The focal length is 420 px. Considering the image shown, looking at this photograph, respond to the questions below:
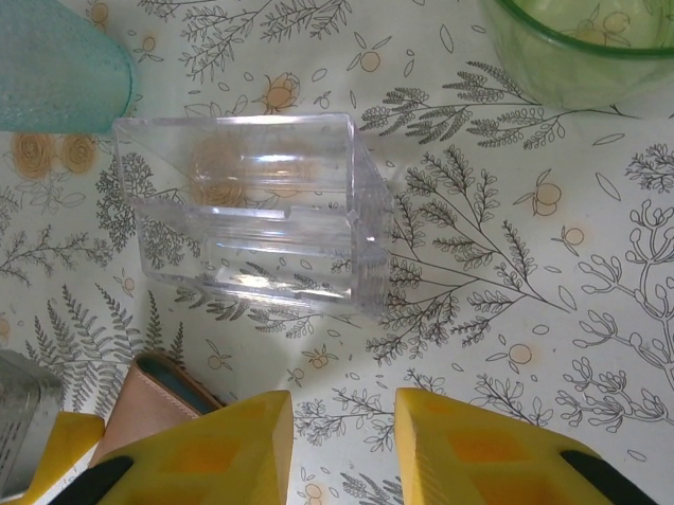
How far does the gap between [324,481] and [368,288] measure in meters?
0.12

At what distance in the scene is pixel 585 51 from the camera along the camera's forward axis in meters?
0.09

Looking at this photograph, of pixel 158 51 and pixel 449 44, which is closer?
pixel 449 44

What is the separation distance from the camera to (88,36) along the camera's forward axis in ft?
0.68

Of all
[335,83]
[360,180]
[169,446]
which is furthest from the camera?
[335,83]

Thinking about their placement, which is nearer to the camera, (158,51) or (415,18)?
(415,18)

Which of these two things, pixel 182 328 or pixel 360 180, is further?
pixel 182 328

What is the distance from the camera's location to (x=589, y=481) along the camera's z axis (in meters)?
0.06

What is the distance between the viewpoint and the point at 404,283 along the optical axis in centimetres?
19.5

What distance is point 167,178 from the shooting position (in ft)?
0.78

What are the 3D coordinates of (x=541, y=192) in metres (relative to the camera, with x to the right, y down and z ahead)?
(0.086, -0.025, 0.172)

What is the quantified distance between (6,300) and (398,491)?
11.51 inches

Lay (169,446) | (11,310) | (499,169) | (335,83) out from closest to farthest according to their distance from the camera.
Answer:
(169,446) < (499,169) < (335,83) < (11,310)

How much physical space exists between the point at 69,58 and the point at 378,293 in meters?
0.18

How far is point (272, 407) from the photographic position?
0.08m

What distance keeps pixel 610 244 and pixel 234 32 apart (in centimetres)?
20.4

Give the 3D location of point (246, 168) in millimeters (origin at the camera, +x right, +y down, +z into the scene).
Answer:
(-48, -44, 218)

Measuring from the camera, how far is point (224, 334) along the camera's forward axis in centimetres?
23.1

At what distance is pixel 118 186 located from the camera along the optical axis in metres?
0.25

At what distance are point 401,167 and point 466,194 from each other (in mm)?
32

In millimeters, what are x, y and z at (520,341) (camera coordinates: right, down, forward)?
(80, 39, 179)

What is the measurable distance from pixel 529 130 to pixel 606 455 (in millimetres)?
140

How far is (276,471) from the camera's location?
0.07 meters
